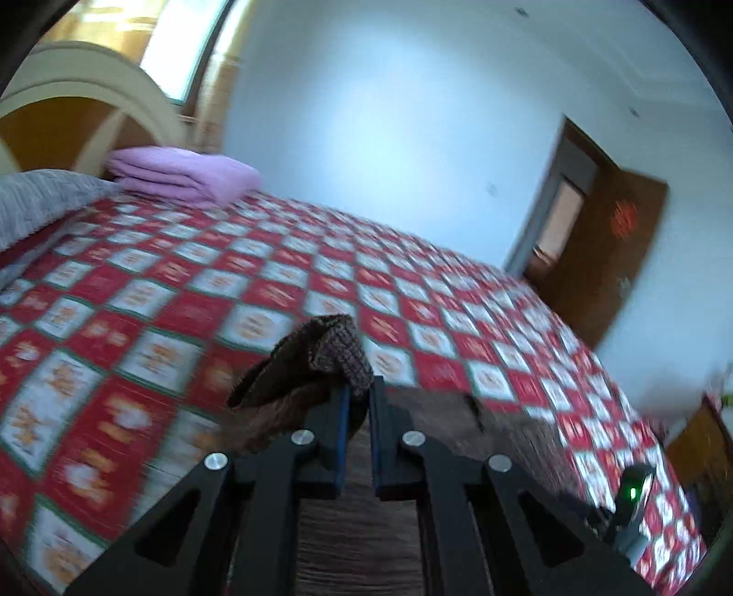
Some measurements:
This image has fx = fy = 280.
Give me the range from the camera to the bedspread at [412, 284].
approx. 0.678 m
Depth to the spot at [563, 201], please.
approx. 3.385 m
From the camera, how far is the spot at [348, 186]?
approx. 1.866 m
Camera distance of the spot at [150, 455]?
approx. 0.163 m
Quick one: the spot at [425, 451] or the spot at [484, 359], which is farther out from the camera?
the spot at [484, 359]
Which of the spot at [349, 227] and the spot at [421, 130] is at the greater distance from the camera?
the spot at [421, 130]
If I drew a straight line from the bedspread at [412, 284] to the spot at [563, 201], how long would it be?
approx. 4.537 m
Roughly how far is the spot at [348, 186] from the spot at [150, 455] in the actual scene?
approx. 1.989 m
